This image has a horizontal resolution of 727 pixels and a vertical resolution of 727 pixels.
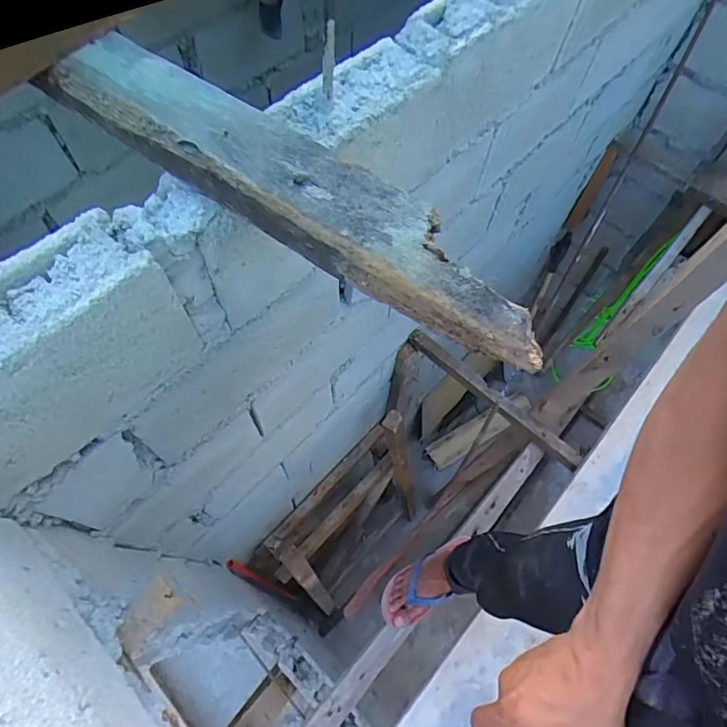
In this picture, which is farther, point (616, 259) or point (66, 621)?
point (616, 259)

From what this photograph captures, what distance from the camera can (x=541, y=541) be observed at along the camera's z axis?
59.1 centimetres

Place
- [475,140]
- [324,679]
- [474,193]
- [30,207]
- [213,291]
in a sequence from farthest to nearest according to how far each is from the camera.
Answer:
[324,679] → [30,207] → [474,193] → [475,140] → [213,291]

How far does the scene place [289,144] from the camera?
46.7cm

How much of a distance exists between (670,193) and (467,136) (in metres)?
1.761

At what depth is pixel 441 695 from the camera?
0.996m

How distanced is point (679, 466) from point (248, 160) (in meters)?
0.424

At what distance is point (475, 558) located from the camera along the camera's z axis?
873 mm

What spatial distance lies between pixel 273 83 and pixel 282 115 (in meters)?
1.233

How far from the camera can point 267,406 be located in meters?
0.969

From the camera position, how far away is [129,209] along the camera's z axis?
1.572ft

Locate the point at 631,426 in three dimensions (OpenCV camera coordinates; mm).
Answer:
(692, 163, 1245)

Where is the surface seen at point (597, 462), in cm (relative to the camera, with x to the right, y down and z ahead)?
(58.9, 24.9, 121.7)

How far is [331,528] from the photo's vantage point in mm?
1828

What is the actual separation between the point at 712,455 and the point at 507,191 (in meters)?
1.108

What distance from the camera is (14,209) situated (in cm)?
131.0

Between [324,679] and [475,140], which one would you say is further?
[324,679]

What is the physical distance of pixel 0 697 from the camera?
1.041 feet

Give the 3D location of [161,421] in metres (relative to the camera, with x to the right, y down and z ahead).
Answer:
(-0.284, 0.082, 0.678)

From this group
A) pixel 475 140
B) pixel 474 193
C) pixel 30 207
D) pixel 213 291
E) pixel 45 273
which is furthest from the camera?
pixel 30 207

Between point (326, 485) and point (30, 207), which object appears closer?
point (30, 207)

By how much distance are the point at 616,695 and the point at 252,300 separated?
553 mm

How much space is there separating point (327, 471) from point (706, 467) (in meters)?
1.659
